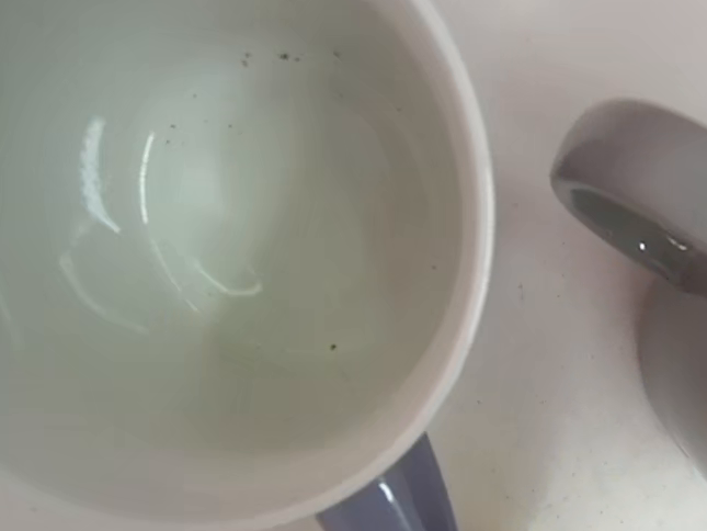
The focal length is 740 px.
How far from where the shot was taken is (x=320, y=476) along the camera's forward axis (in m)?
0.12

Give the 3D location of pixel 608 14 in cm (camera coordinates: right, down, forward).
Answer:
(6.3, -5.8, 18.3)

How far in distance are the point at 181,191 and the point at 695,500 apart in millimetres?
150

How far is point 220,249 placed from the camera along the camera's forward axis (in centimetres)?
19.7

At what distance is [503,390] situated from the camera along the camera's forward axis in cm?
19.3

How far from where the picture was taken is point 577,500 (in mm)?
192

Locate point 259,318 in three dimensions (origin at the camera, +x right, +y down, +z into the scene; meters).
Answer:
(-0.020, 0.013, 0.197)

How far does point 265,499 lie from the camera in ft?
0.38

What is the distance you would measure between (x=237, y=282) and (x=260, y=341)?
14 mm

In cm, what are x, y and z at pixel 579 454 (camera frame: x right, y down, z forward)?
(6.0, 4.7, 19.1)

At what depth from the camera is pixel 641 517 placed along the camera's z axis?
0.620 feet

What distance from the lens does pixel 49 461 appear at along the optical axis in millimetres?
122

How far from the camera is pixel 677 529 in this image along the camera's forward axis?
7.38 inches

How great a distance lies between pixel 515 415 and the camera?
0.19 m

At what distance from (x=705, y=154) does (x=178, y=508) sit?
8.8 centimetres
